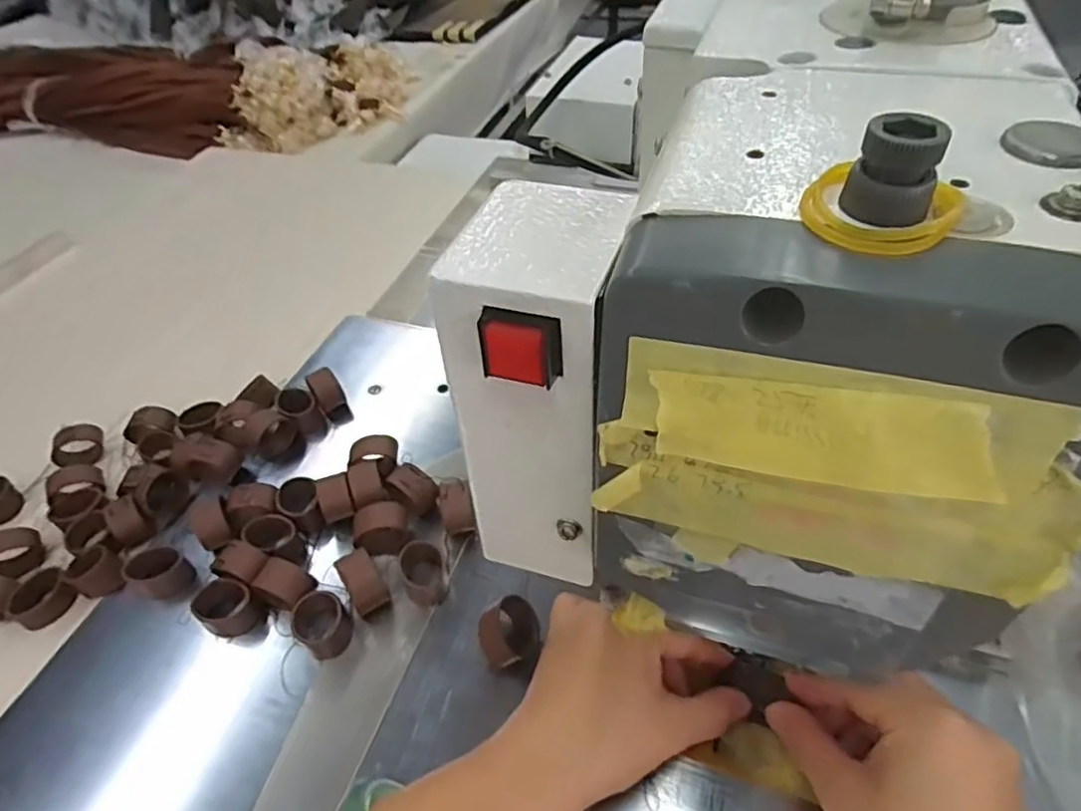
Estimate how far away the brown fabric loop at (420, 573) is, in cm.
36.7
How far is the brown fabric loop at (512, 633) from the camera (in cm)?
33.3
